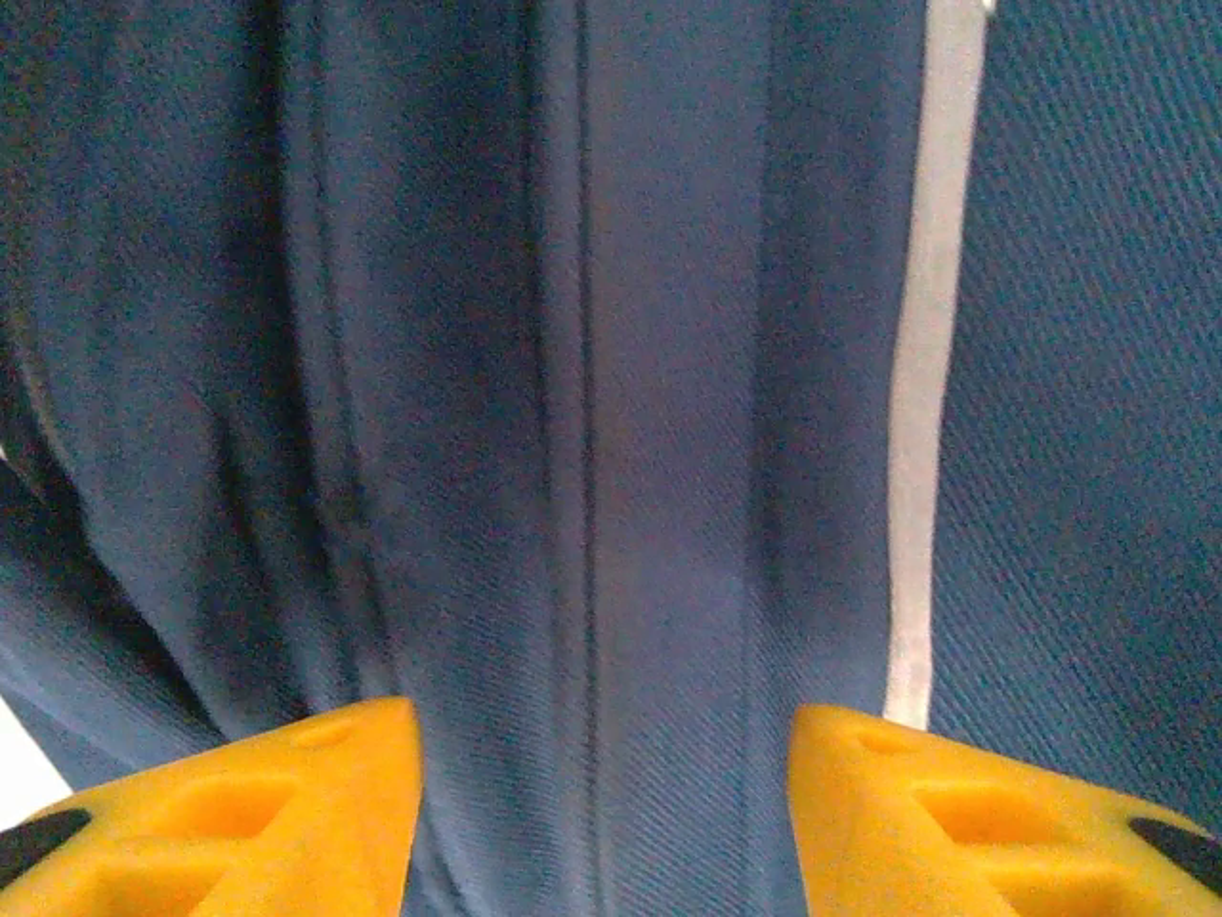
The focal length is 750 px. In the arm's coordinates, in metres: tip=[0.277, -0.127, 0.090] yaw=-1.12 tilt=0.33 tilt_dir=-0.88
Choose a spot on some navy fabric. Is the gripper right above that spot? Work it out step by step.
Navy fabric: at (1079, 514)
Spot straight below the gripper: (561, 646)
Gap right in the image ≈ 0.066 m
Gap up in the image ≈ 0.024 m
Image right, in the arm's axes = (cos(yaw), sin(yaw)) = (cos(-1.12), sin(-1.12)) = (0.436, -0.900)
Image up, in the arm's axes = (-sin(yaw), cos(yaw)) = (0.900, 0.436)
Move = gap right * image right + gap up * image up = 0.066 * (0.436, -0.900) + 0.024 * (0.900, 0.436) = (0.050, -0.049) m
Goal = tip + move = (0.277, -0.127) + (0.050, -0.049) = (0.327, -0.176) m
Distance to move = sqrt(0.050^2 + (-0.049)^2) = 0.070 m
Lined up (within 0.02 m)? 0.070 >= 0.02, so no
